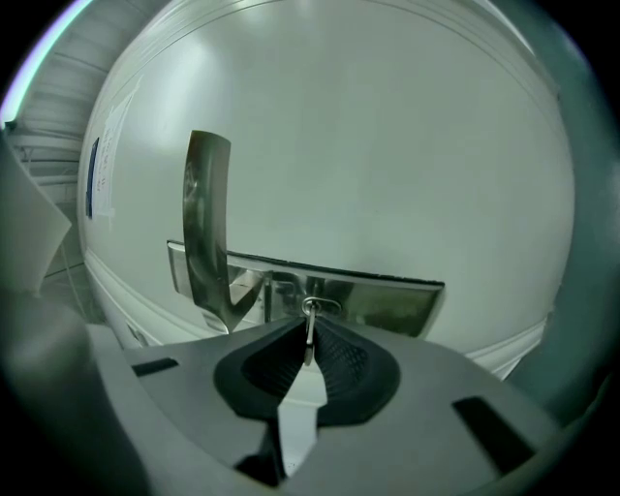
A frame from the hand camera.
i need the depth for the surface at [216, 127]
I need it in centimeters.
The camera is 11.0cm from the surface at [216, 127].
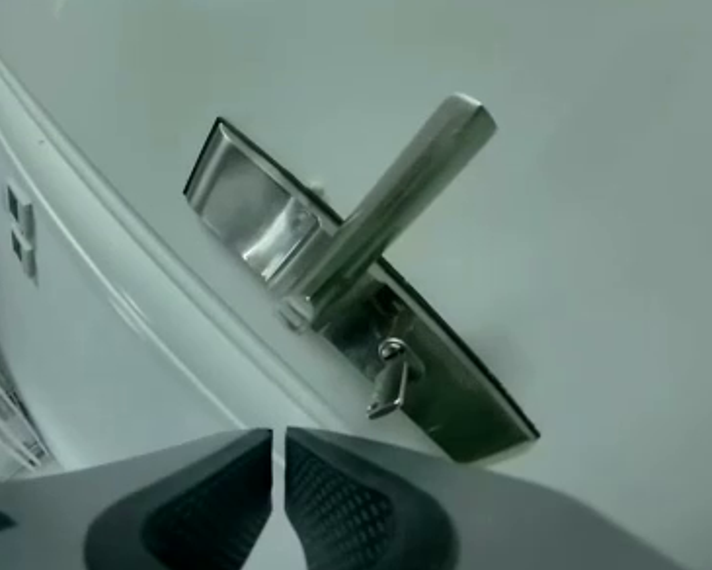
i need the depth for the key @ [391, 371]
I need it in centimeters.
The camera is 17.8cm from the key @ [391, 371].
